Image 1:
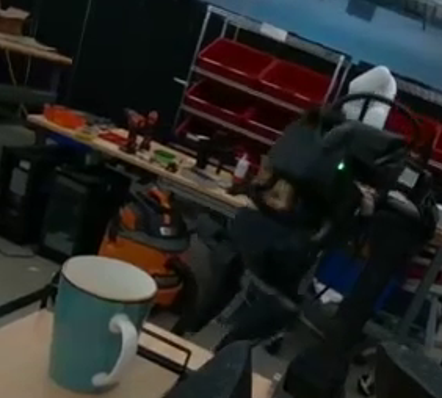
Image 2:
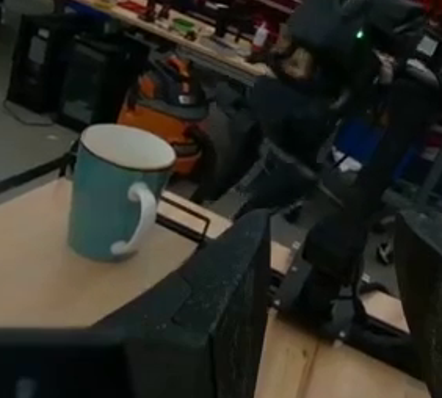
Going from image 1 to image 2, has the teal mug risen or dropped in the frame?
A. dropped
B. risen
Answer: B. risen
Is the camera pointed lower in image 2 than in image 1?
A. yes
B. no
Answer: A. yes
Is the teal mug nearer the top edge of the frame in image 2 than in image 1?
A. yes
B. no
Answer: A. yes
